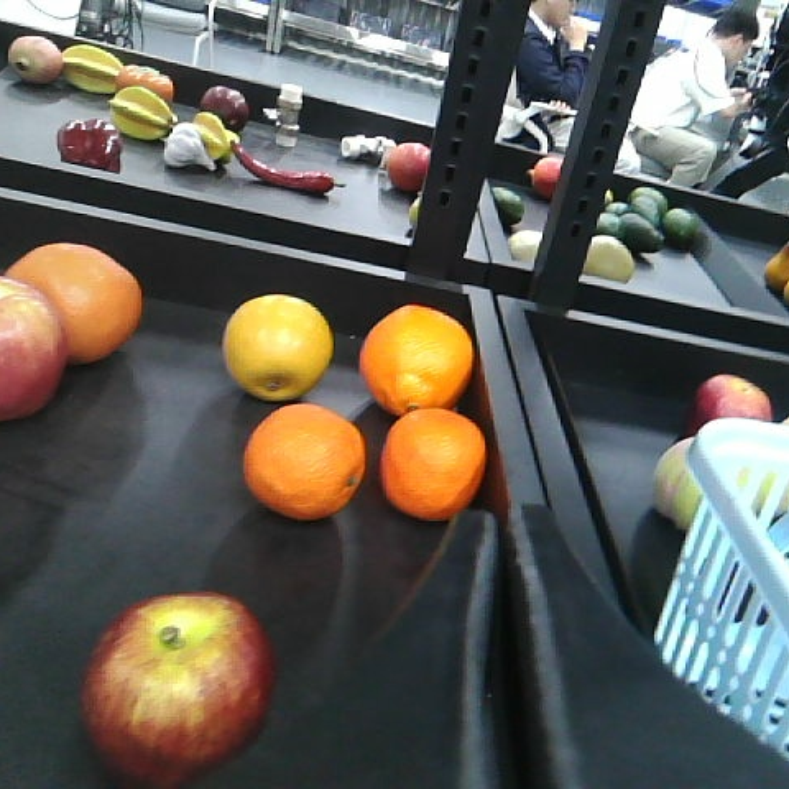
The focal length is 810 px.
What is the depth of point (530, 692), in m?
0.086
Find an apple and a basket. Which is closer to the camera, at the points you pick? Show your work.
Apple: at (178, 681), depth ≈ 31.4 cm
Basket: at (768, 495), depth ≈ 49.3 cm
Depths: 31.4 < 49.3
Answer: apple
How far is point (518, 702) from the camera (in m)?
0.106
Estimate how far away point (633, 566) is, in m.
0.587
